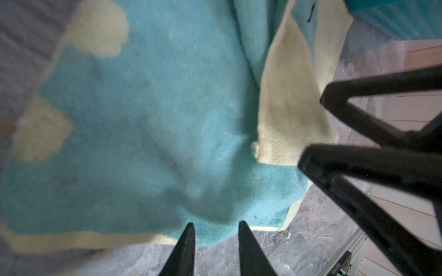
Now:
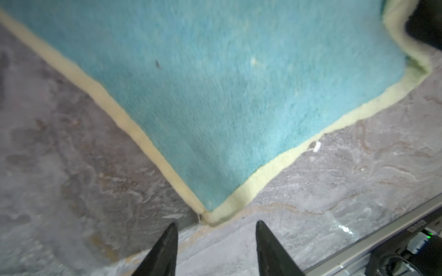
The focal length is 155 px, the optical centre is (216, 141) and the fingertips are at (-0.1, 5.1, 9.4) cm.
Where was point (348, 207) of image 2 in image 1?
[301, 265]
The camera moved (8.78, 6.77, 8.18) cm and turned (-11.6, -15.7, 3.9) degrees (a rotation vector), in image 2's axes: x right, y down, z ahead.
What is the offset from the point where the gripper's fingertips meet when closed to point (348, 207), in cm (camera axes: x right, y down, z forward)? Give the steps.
Same point in image 1: (301, 265)
Lens distortion: small, but non-square pixels can throw off triangulation
Depth ≈ 16.2 cm
Right of the camera ≈ 13.8 cm
Down from the camera ≈ 6.4 cm
From the fingertips = (right, down, depth) - fingertips = (13.8, 6.4, 16.2) - (-0.1, 5.1, 9.4) = (13.9, 1.3, 6.8) cm
Is that point where the fingertips would close? no
